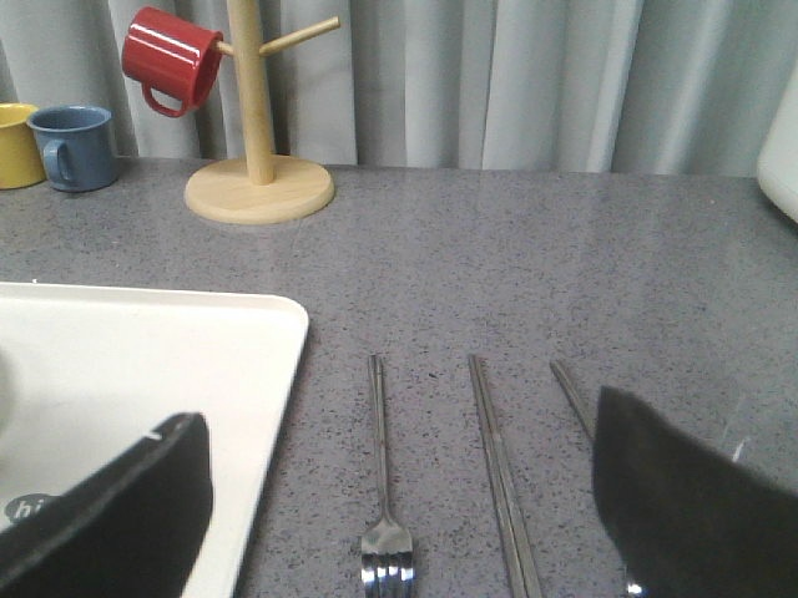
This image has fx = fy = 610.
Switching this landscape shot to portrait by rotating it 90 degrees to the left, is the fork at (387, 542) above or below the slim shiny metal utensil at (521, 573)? below
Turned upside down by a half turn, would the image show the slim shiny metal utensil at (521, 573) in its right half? no
